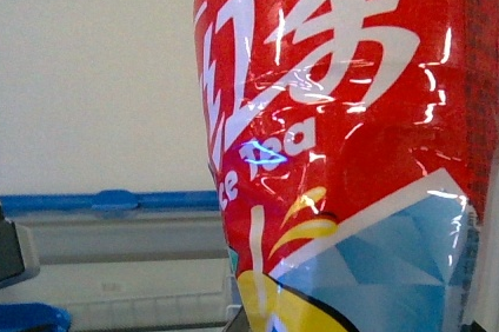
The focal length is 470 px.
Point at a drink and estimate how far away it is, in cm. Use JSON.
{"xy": [354, 154], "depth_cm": 6.6}
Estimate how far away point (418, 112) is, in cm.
6.6
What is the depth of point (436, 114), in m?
0.066
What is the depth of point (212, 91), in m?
0.079
